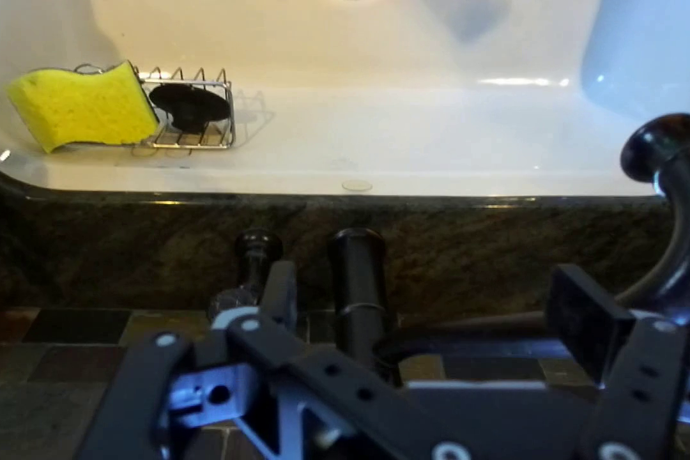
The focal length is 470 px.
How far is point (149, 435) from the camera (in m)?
0.080
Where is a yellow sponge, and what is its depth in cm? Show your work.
Pixel: (79, 107)
Edges: (19, 114), (146, 99)
Size in pixels = √((146 − 19)² + (114 − 99)²) = 128 px
Actual size ≈ 11.9 cm
Depth = focal length × actual size ÷ size in pixels = 470 × 11.9 ÷ 128 = 43.7 cm
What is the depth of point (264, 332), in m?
0.112
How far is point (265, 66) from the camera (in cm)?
59.3
